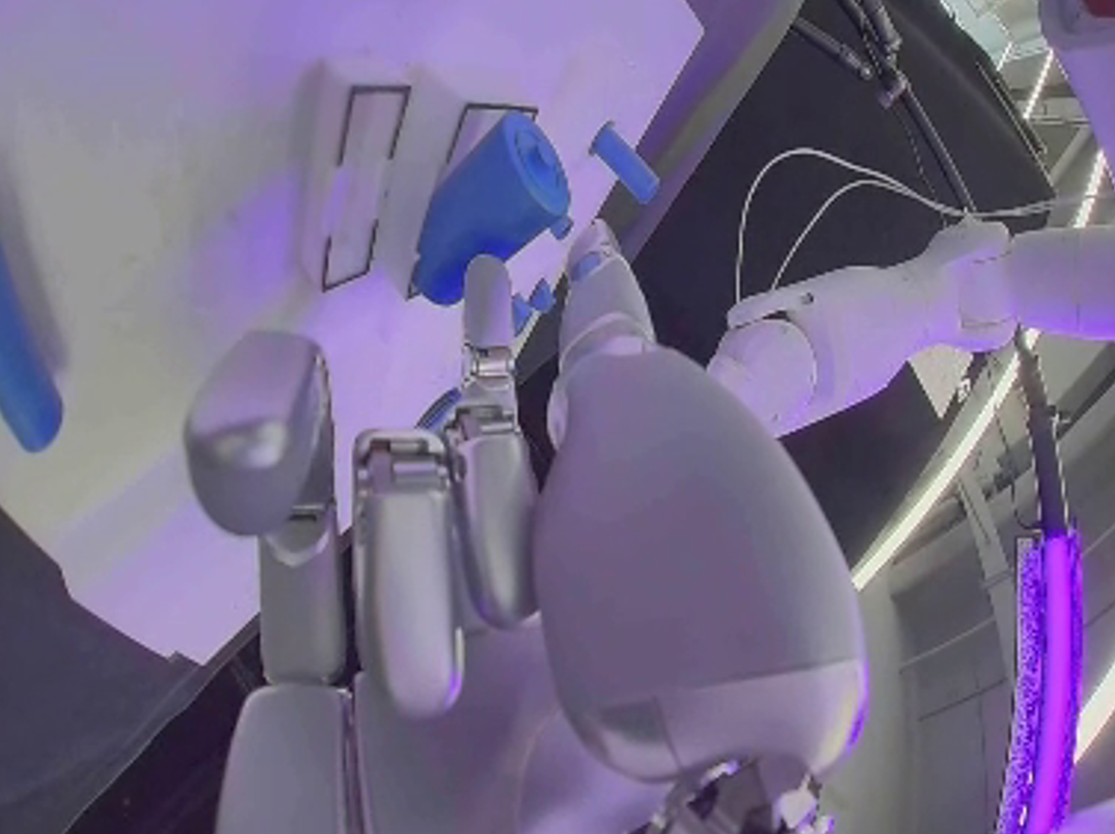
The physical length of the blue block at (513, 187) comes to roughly 6.1 centimetres.
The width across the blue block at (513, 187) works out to 2.9 centimetres.
